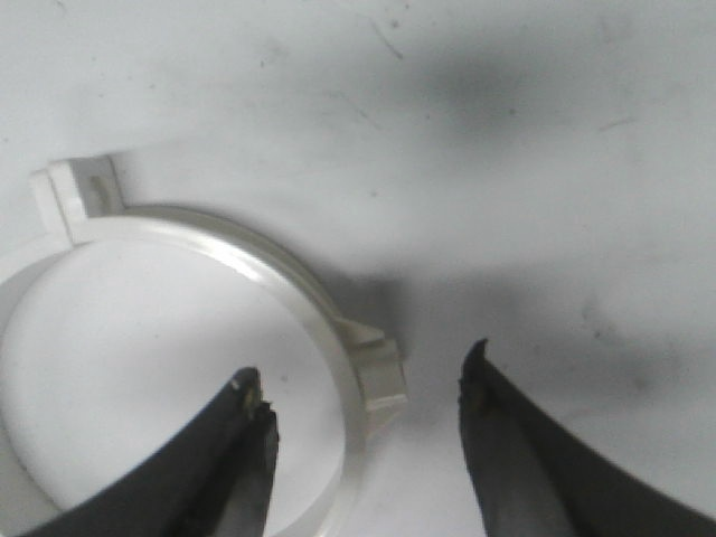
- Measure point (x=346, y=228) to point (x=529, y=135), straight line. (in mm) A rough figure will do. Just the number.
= 56
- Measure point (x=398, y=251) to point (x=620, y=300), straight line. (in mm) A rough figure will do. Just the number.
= 64
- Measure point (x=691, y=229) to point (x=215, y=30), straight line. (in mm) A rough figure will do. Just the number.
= 140
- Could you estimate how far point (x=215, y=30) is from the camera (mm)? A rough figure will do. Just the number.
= 149
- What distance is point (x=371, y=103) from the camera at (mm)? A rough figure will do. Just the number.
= 151
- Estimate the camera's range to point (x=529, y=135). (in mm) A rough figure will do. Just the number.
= 150
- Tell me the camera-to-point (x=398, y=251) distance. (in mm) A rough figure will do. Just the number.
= 158
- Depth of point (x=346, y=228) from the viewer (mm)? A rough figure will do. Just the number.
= 158
